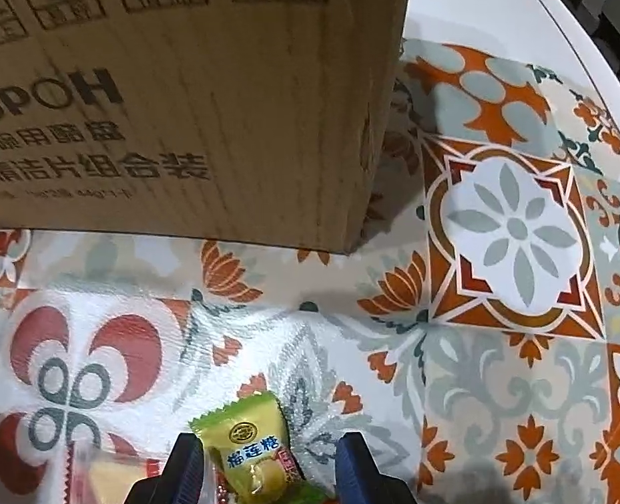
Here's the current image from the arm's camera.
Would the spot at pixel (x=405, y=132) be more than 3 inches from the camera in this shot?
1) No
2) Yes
2) Yes
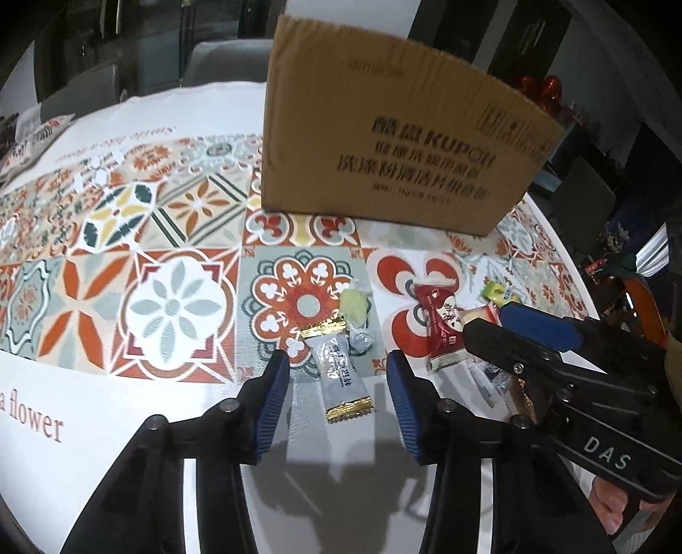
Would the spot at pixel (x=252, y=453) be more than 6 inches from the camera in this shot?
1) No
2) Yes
1) No
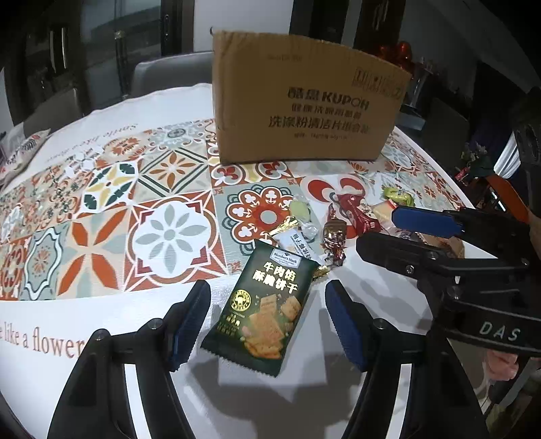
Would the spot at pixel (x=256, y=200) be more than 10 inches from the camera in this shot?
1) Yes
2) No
2) No
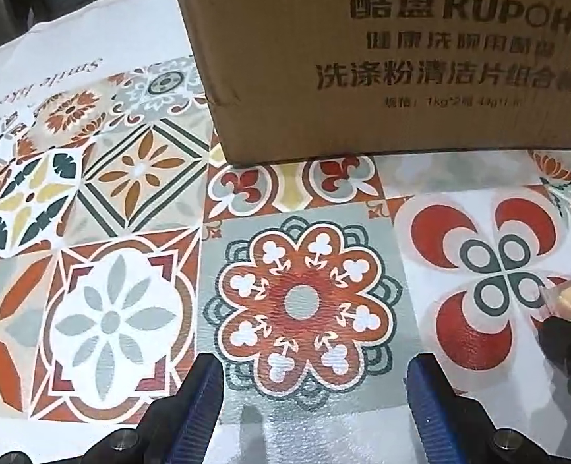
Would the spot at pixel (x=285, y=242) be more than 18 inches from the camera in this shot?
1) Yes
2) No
2) No
